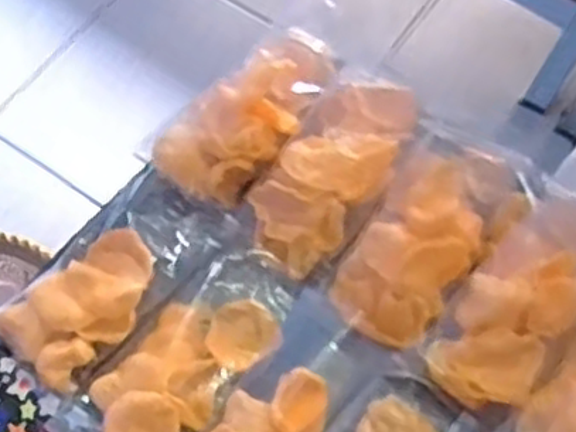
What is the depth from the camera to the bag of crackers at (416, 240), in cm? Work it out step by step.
Opposite edges: (492, 148), (352, 327)
Physical size parallel to the image plane ≈ 17.2 cm
Size in the image = √((492 − 352)² + (327 − 148)²) = 227 px
Focal length ≈ 890 px
Distance from the camera = focal length × physical size ÷ size in the image = 890 × 17.2 ÷ 227 = 67.4 cm
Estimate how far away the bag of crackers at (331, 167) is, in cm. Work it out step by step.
Opposite edges: (398, 85), (269, 254)
Physical size parallel to the image plane ≈ 16.8 cm
Size in the image = √((398 − 269)² + (254 − 85)²) = 213 px
Distance from the camera = focal length × physical size ÷ size in the image = 890 × 16.8 ÷ 213 = 70.2 cm
